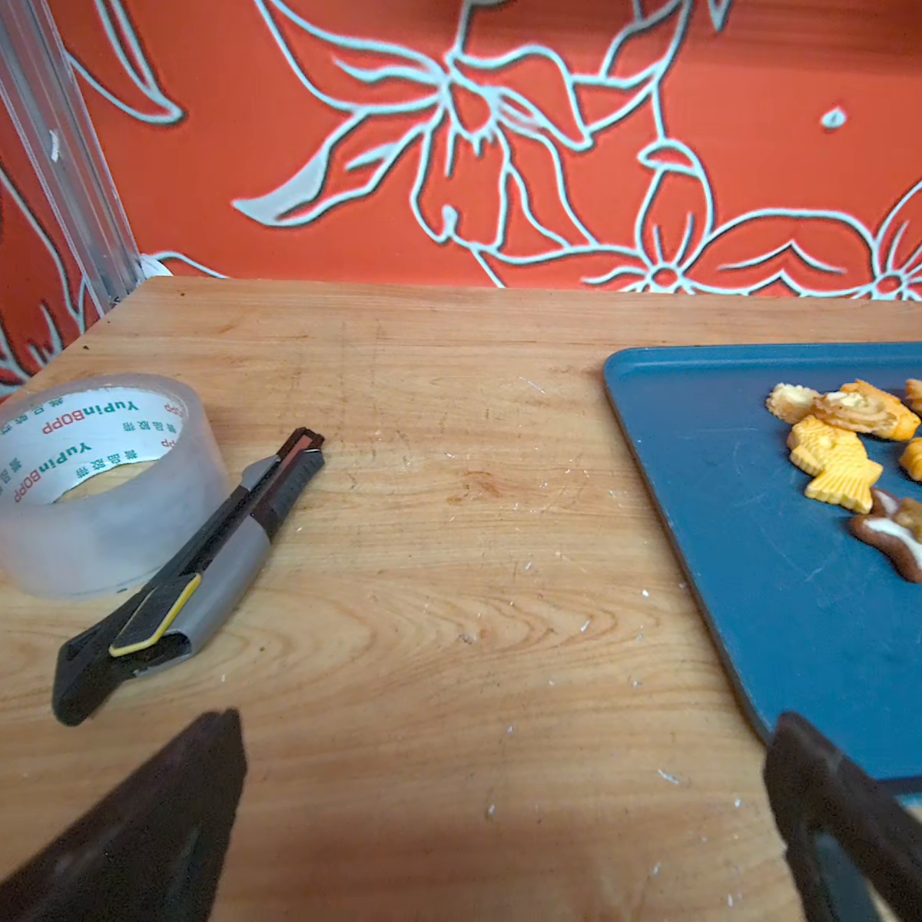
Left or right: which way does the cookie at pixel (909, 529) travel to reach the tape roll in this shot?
left
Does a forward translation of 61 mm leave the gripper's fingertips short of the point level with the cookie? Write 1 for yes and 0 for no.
1
